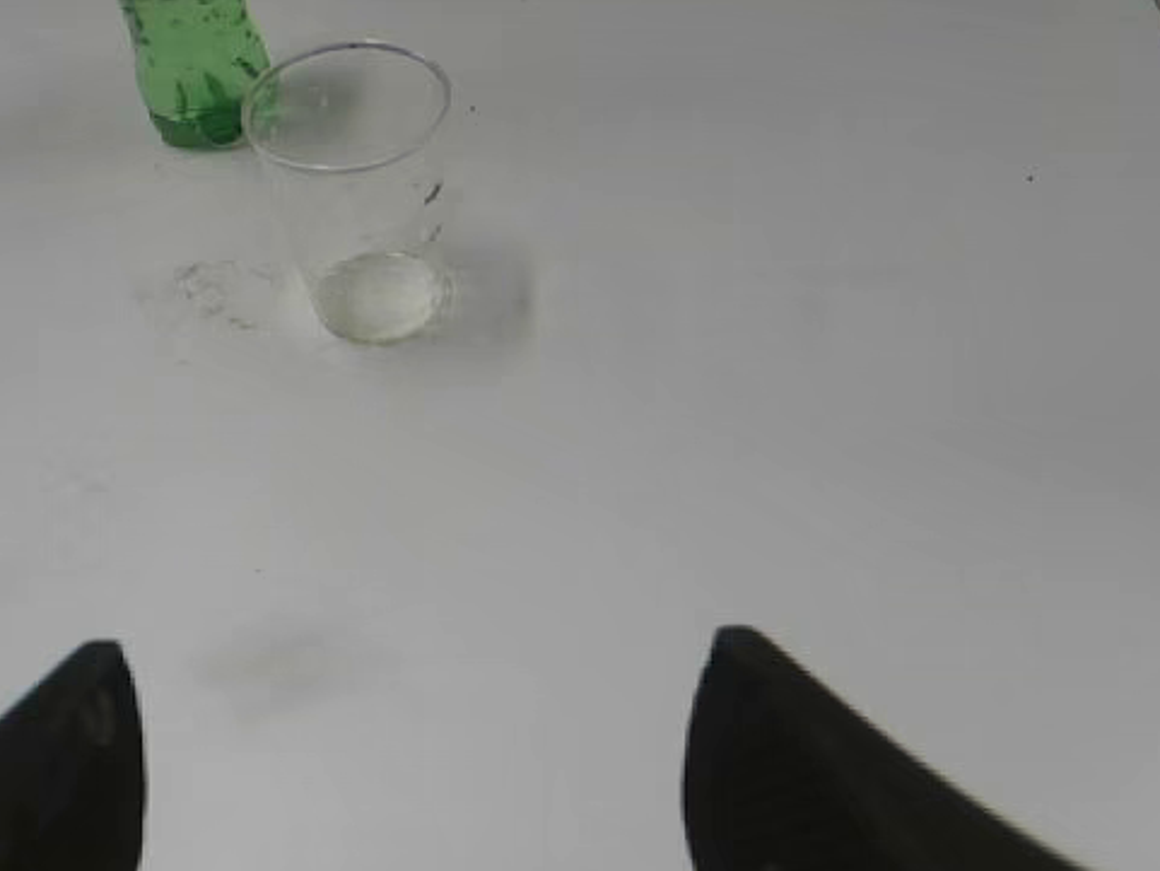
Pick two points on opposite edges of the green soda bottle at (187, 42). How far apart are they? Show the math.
Real size: about 5.2 cm
Opposite edges: (135, 57), (251, 24)
Apparent size = sqrt((251 - 135)^2 + (57 - 24)^2) = 121 px
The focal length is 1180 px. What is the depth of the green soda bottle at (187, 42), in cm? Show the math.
Distance from the camera = focal length * real size / apparent size = 1180 * 5.2 / 121 = 50.7 cm
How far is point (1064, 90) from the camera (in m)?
0.519
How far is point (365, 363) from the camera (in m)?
0.459
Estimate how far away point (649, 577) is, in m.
0.393
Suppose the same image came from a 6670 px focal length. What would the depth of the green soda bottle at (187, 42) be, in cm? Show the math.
Distance from the camera = focal length * real size / apparent size = 6670 * 5.2 / 121 = 286.6 cm
